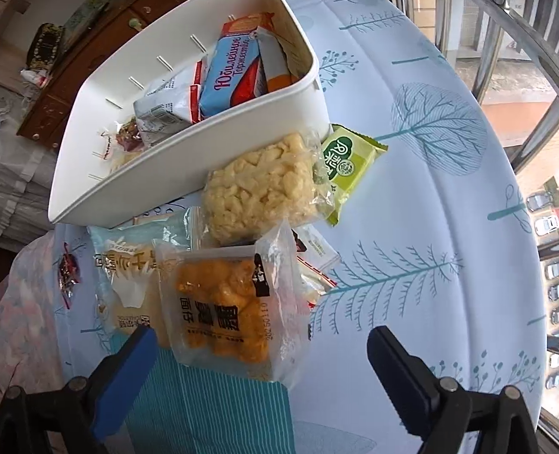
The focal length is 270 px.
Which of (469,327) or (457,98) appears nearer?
(469,327)

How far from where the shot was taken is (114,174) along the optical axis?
0.572ft

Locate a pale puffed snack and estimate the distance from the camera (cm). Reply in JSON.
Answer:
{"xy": [262, 189], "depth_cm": 17.2}

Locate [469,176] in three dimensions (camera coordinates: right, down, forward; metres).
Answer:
(0.151, -0.044, 0.167)

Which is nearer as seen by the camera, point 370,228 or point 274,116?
point 274,116

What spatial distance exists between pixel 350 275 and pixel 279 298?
68mm

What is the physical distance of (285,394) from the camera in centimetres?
18.0

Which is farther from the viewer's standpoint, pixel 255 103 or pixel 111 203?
pixel 111 203

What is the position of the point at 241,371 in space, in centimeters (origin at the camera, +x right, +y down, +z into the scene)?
(-2.4, 9.4, 15.3)

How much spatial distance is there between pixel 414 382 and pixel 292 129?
161mm

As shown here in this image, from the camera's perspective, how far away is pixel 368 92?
0.21 metres

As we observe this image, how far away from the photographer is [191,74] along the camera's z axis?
0.24 meters

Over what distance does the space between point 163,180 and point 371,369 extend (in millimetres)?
222

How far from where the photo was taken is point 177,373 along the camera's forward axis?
0.707 ft

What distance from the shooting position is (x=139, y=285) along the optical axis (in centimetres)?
20.8

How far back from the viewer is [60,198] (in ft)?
0.78

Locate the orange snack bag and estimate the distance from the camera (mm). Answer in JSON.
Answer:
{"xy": [225, 307], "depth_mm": 151}

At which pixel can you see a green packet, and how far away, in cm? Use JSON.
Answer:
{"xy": [348, 163], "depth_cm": 18.7}

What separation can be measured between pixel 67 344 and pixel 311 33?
1.881 ft

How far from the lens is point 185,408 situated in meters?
0.20
